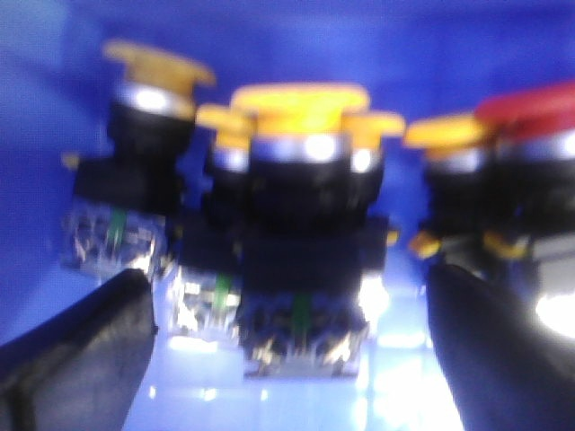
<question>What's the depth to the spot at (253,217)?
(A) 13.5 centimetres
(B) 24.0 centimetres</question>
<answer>(A)</answer>
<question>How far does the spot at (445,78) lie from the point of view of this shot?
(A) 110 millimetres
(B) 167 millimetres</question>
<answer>(B)</answer>
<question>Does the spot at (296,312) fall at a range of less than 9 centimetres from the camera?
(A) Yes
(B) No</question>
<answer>(B)</answer>
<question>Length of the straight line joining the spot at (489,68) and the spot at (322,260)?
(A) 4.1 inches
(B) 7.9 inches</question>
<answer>(A)</answer>
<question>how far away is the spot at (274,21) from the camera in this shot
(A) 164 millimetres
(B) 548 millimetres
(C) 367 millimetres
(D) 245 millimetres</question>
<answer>(A)</answer>
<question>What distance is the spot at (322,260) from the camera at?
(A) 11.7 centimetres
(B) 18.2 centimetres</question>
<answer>(A)</answer>
